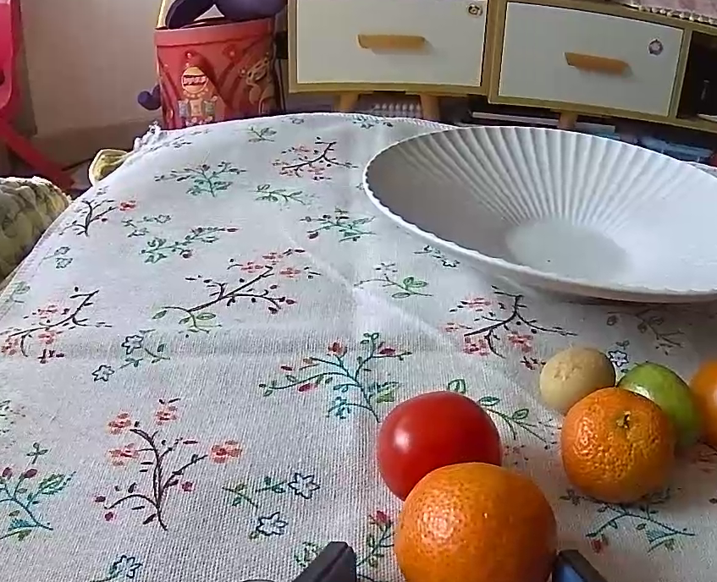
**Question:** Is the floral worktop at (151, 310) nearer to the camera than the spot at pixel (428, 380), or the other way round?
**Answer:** The spot at pixel (428, 380).

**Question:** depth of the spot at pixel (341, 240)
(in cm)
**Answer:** Roughly 32.7 cm from the viewpoint.

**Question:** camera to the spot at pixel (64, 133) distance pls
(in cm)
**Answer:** That's 155.5 cm.

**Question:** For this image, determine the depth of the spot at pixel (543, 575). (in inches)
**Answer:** 5.3 in from the camera.

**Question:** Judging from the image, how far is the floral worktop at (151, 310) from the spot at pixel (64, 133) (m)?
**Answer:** approx 1.534 m

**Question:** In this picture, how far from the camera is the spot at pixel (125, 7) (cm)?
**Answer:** About 139.3 cm from the camera.

